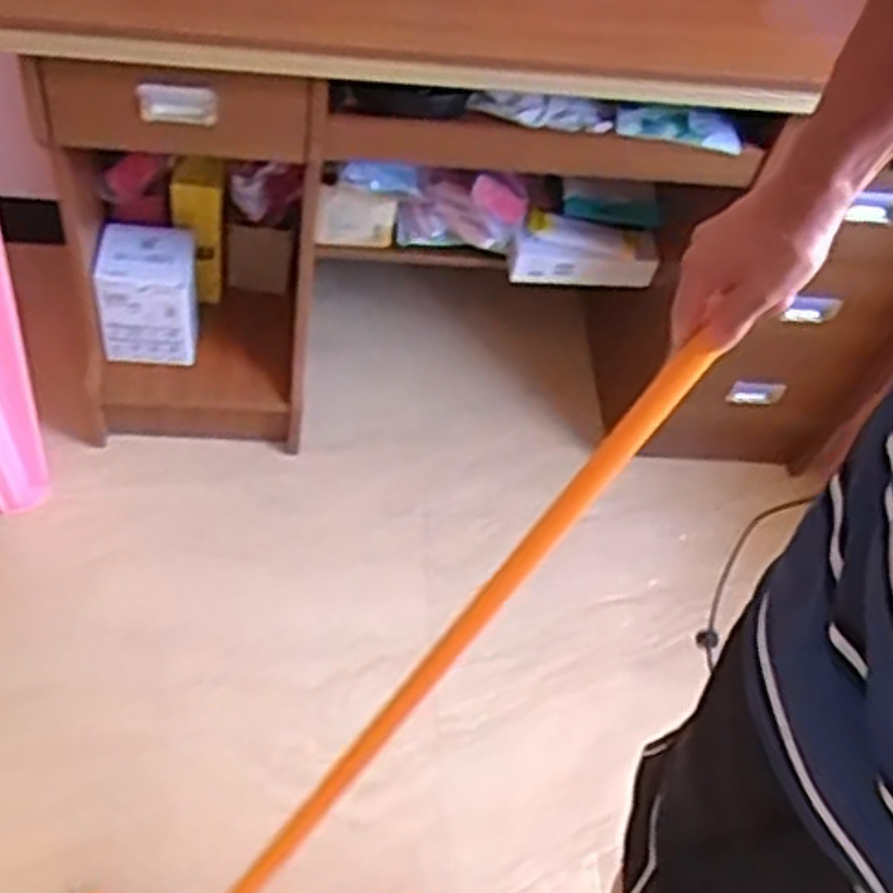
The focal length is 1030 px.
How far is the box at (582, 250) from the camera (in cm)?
144.1
